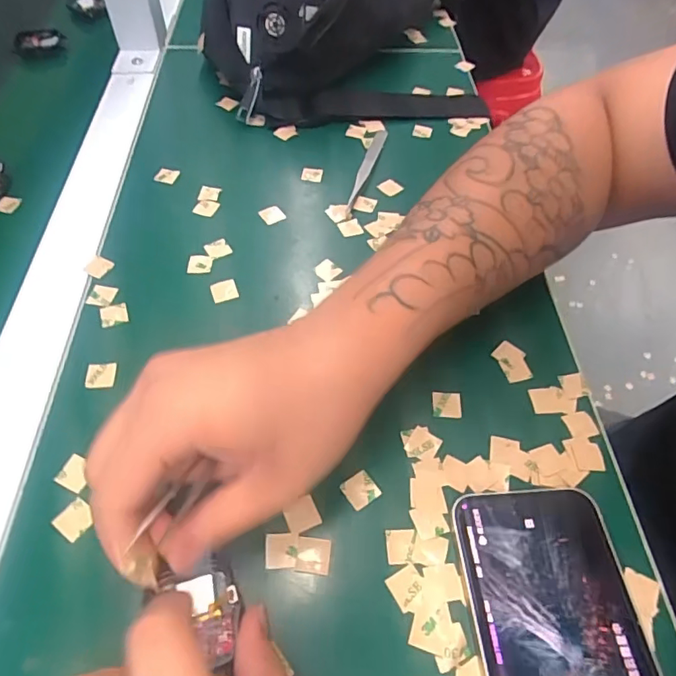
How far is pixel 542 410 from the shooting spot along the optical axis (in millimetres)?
283

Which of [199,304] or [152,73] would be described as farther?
[152,73]

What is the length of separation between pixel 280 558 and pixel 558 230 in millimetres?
225

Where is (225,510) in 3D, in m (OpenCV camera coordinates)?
(-0.046, 0.070, 0.205)

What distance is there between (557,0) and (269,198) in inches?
39.21

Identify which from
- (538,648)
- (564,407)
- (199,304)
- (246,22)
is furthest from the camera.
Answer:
(246,22)

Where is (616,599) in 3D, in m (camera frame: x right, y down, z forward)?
(0.120, 0.113, 0.219)

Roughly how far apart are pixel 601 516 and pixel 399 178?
10.71 inches

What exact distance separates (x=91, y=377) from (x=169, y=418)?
124 millimetres

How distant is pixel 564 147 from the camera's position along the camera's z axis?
11.05 inches

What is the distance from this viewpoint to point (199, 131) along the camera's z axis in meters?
0.426

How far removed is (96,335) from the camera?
0.297 meters

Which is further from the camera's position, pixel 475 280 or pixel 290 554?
pixel 475 280

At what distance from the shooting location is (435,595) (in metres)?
0.223

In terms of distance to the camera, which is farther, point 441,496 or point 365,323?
point 441,496

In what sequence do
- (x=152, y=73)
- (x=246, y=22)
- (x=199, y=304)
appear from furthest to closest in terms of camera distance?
1. (x=152, y=73)
2. (x=246, y=22)
3. (x=199, y=304)

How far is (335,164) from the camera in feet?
1.337

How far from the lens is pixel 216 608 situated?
0.692ft

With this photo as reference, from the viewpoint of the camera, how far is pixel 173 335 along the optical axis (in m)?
0.303

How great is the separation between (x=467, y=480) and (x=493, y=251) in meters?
0.118

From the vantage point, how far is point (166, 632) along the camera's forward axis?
16.0 cm

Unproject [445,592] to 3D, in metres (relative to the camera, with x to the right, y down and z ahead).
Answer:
(0.047, 0.112, 0.224)

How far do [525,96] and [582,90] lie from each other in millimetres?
1010
